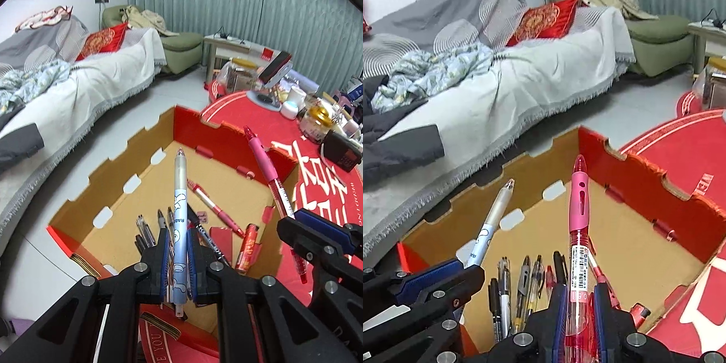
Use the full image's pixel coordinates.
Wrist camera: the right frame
Pixel column 673, row 77 is farther from the camera than the sofa seen at column 513, row 70 by 800 millimetres.
Comparing pixel column 715, row 343 with pixel column 469, row 71, the object at greater depth is pixel column 469, row 71.
As for pixel column 646, row 359 and pixel column 714, row 51, the farther away is pixel column 714, row 51.
The real-world distance between pixel column 469, row 71 and the sofa seen at column 513, row 70 is approximately 186 millimetres.
Measured from the camera, pixel column 579, row 113 is 1450 millimetres away.
The camera is separated from pixel column 660, row 108 by 1384 millimetres.
Straight-line distance, pixel column 646, row 359 to pixel column 715, row 343: 219 millimetres.
The straight-line distance between pixel column 714, row 51 and pixel column 660, row 108 is 514 millimetres.
